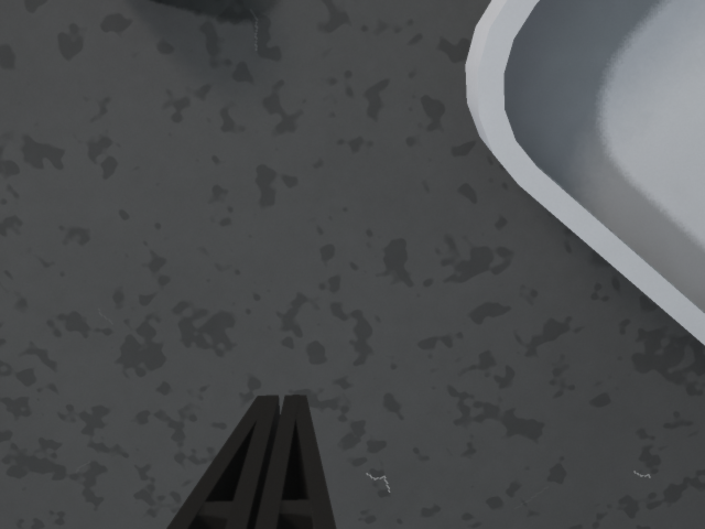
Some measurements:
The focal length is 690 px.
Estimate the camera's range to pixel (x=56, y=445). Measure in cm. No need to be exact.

25 cm, roughly.

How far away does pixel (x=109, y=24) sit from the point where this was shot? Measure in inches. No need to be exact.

Close to 8 in.

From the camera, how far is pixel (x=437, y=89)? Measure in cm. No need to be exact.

20 cm, roughly.

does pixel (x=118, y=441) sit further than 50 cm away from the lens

nope

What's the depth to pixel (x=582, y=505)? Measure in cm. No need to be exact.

Somewhere near 25 cm.

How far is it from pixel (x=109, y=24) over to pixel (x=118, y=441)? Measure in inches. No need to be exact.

About 6 in.

